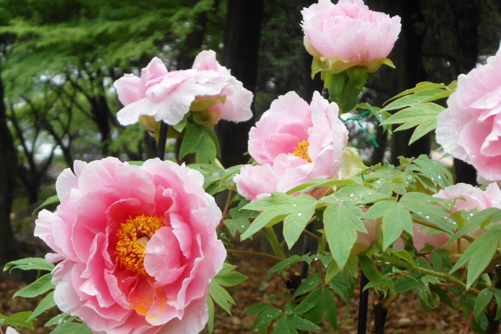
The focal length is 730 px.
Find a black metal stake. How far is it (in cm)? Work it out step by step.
Location: (305, 251)
Edge pixels: (303, 279), (310, 223)
Apparent size = sqrt((310 - 303)**2 + (279 - 223)**2) = 56 px
Physical size ~ 8.3 cm
Distance = focal length * physical size / apparent size = 730 * 8.3 / 56 = 108.2 cm
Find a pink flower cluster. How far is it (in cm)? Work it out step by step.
Location: (134, 246)
Edge pixels: (66, 169), (203, 327)
Apparent size = sqrt((203 - 66)**2 + (327 - 169)**2) = 209 px
Physical size ~ 20.8 cm
Distance = focal length * physical size / apparent size = 730 * 20.8 / 209 = 72.7 cm
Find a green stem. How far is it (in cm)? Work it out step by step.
Location: (425, 272)
Edge pixels: (374, 254), (477, 291)
Apparent size = sqrt((477 - 374)**2 + (291 - 254)**2) = 109 px
Physical size ~ 12.1 cm
Distance = focal length * physical size / apparent size = 730 * 12.1 / 109 = 81.0 cm
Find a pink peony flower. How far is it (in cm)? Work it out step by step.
Location: (183, 93)
Edge pixels: (119, 96), (249, 91)
Apparent size = sqrt((249 - 119)**2 + (96 - 91)**2) = 130 px
Physical size ~ 16.9 cm
Distance = focal length * physical size / apparent size = 730 * 16.9 / 130 = 94.9 cm
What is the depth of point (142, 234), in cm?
75.6
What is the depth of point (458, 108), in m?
0.684
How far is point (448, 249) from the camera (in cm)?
89.4
